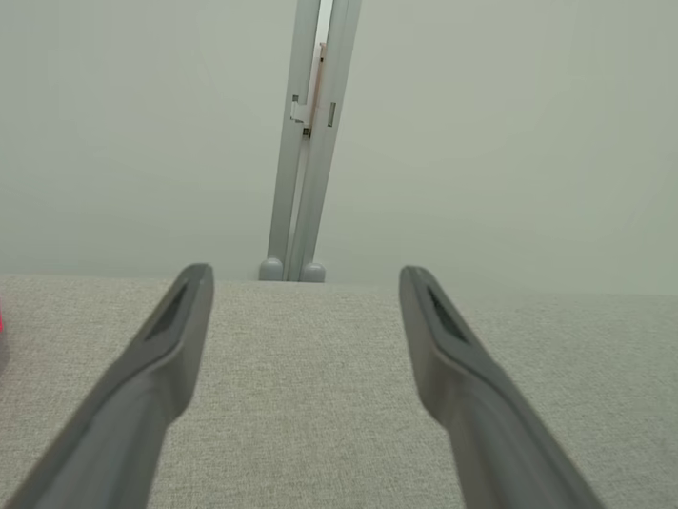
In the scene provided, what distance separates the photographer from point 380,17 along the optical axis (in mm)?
650

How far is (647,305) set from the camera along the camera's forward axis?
0.578 meters

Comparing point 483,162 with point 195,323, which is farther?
point 483,162

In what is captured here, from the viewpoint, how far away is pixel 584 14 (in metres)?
0.734

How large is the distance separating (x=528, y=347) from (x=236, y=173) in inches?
18.70

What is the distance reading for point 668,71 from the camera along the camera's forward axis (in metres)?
0.823

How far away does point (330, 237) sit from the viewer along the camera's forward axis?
2.577 feet

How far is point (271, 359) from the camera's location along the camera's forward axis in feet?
1.083

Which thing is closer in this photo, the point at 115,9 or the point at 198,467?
the point at 198,467

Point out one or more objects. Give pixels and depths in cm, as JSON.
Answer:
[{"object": "grey post", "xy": [335, 101], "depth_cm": 68.5}]

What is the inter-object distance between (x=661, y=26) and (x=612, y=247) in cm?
40.2

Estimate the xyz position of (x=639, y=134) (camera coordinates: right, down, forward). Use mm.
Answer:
(528, -211, 866)

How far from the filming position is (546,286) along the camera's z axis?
97.0 cm

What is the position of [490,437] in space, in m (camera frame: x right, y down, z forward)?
(0.022, 0.027, 0.070)

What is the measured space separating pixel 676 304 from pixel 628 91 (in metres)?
0.406

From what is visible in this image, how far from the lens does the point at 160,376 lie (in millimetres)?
74

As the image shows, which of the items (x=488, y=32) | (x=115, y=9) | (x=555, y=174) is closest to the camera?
(x=115, y=9)

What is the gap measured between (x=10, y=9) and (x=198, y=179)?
31.5 centimetres
